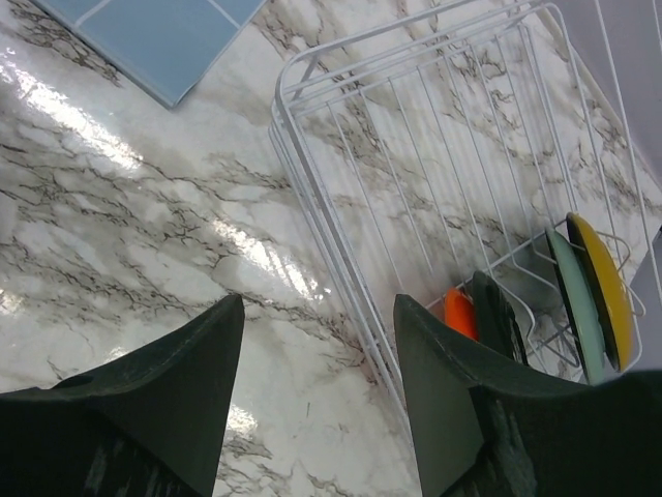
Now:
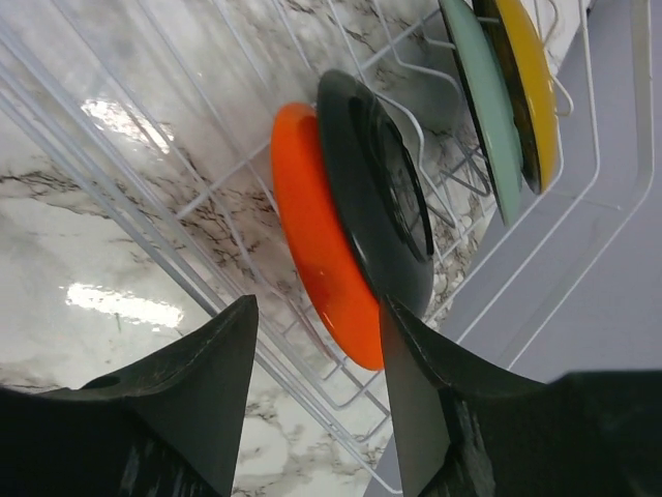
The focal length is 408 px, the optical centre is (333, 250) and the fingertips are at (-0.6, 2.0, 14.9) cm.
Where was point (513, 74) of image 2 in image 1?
[596, 286]
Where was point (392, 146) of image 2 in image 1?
[510, 321]
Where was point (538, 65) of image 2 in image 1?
[615, 284]
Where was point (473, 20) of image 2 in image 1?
[567, 246]
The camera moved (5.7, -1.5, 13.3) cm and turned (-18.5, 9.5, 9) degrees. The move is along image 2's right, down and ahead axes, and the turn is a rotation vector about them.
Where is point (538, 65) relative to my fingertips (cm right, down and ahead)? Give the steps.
In image 1: (615, 284)
Lens distortion: too large to triangulate
Depth ≈ 20.6 cm
Right of the camera ≈ 10.5 cm
Down from the camera ≈ -9.5 cm
From the fingertips = (right, down, depth) - fingertips = (10.5, -9.5, 20.6) - (-0.6, 2.0, 14.9) = (11.1, -11.5, 5.7) cm
Between the fingers? no
